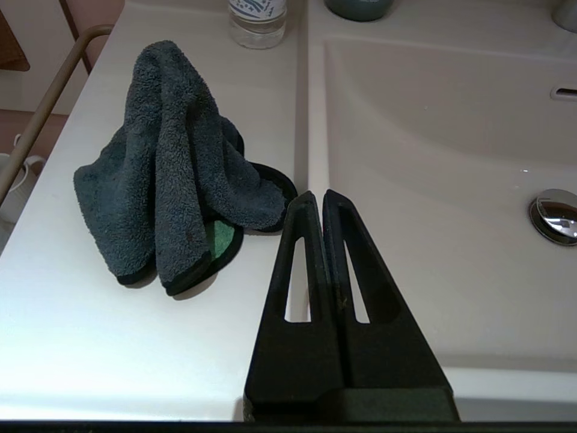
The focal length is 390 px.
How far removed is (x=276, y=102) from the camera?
16.04 inches

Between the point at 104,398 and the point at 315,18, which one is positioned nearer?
the point at 104,398

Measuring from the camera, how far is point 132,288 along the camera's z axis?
27.1cm

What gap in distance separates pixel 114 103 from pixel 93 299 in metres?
0.208

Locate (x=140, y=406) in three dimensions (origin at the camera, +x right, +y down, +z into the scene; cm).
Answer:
(-8.8, 11.2, 22.7)

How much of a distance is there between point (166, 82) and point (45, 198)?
0.165m

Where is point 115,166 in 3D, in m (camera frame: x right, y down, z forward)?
(-0.119, -0.034, 0.267)

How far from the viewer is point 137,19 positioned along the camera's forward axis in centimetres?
47.1

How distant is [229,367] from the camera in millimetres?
245

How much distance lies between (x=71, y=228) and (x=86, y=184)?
53mm

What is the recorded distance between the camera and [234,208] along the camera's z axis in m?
0.282

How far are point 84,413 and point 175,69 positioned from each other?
206 millimetres

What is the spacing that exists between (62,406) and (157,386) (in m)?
0.054

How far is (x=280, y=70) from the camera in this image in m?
0.442

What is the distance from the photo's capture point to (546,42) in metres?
0.408

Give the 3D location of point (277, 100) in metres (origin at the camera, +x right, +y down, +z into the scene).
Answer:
(-0.011, -0.122, 0.410)

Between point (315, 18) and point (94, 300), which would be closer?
point (94, 300)

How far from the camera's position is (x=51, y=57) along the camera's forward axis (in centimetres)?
58.1

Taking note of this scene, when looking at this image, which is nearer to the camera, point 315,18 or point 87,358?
point 87,358

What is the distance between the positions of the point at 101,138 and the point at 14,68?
1.266 feet

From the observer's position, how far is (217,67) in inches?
16.98
